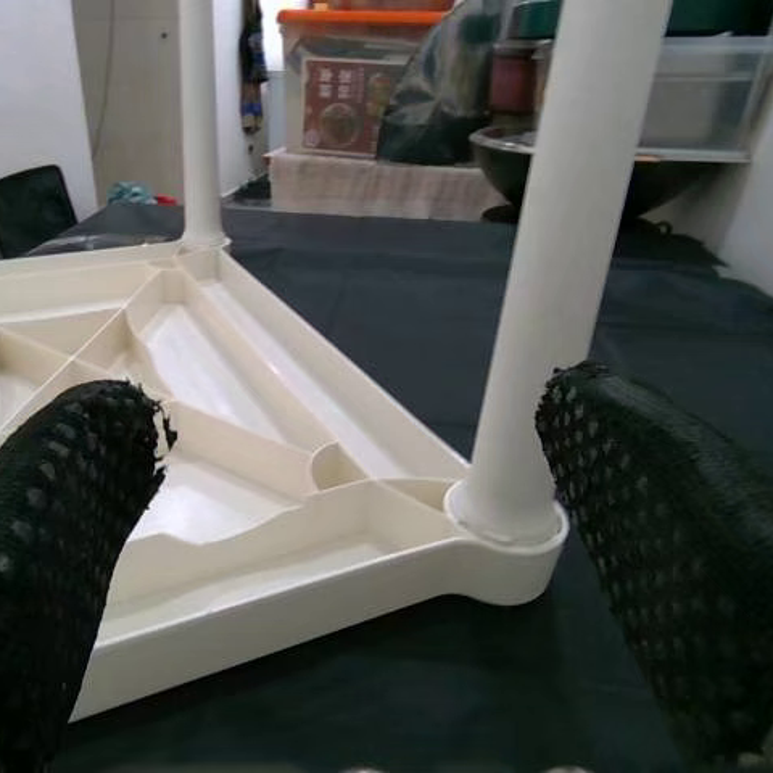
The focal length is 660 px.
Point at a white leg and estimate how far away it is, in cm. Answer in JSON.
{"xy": [603, 71], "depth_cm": 19.4}
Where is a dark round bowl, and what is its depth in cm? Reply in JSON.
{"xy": [503, 152], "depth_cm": 93.0}
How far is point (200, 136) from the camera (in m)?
0.599
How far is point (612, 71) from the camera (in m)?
0.194
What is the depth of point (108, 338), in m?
0.455
